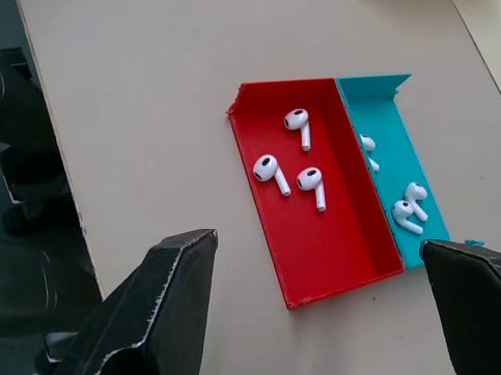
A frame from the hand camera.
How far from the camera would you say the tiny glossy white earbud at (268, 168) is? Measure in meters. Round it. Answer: about 0.27 meters
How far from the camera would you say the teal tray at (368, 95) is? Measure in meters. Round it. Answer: about 0.34 meters
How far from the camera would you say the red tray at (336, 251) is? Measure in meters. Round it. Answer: about 0.29 meters
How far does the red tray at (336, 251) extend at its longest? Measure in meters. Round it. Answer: about 0.15 meters
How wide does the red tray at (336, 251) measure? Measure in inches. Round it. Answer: about 3 inches
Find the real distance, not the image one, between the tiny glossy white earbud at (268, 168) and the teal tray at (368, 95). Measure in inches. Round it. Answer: about 5 inches
